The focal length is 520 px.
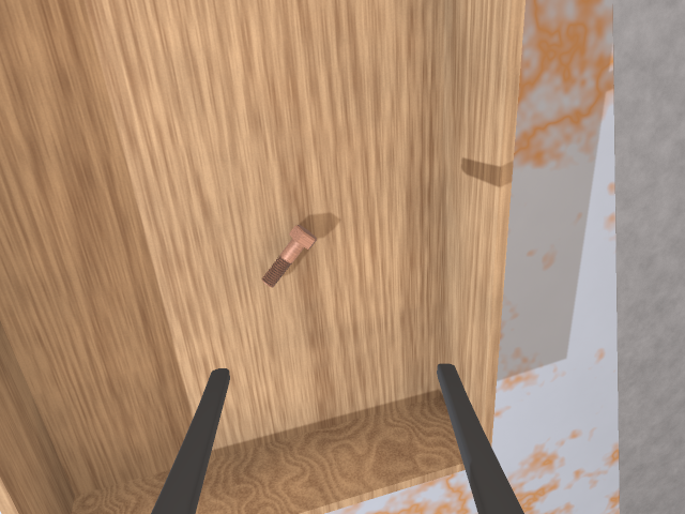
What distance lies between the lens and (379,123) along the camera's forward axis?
25.9 cm

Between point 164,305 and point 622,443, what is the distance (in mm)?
1958

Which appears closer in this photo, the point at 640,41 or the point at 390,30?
the point at 390,30

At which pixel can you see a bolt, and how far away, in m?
(289, 254), 0.264 m

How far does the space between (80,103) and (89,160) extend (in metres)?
0.02

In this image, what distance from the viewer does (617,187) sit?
132.7 cm

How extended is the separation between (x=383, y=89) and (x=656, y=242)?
1466 millimetres

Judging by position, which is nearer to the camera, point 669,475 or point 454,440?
point 454,440

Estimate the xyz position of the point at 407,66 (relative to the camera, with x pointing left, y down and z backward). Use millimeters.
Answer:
(-31, -92, -252)

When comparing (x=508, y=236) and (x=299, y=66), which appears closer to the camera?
(x=299, y=66)

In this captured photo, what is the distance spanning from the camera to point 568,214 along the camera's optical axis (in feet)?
1.05

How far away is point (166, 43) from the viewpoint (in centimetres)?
21.8

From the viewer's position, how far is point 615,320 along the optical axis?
1.225 ft

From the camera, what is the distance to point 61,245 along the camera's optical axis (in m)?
0.24

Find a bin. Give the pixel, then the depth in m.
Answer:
(201,205), 0.250 m

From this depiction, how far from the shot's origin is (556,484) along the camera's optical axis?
435 millimetres

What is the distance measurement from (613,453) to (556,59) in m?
0.34

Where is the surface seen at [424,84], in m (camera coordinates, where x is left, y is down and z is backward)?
(-0.040, -0.085, -0.258)

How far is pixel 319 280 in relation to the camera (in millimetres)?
286
